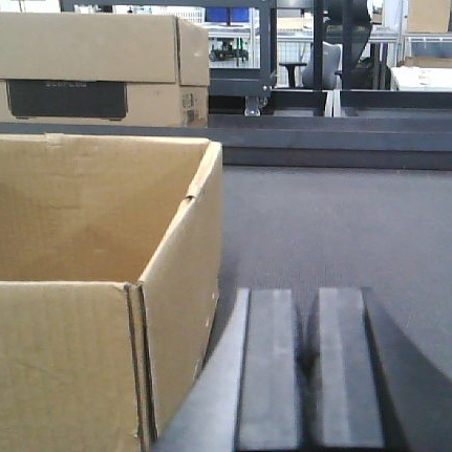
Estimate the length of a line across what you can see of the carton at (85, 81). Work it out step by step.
True span ≈ 21.4 cm
Endpoints: (84, 122), (87, 14)
Apparent span = sqrt((87 - 84)^2 + (122 - 14)^2) = 108 px
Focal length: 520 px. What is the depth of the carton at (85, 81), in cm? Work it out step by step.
Depth = focal length * true span / apparent span = 520 * 21.4 / 108 = 103.0 cm
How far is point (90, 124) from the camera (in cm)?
106.9
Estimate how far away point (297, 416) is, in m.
0.07
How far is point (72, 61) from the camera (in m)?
1.01
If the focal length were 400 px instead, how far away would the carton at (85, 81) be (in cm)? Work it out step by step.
Depth = focal length * true span / apparent span = 400 * 21.4 / 108 = 79.3 cm
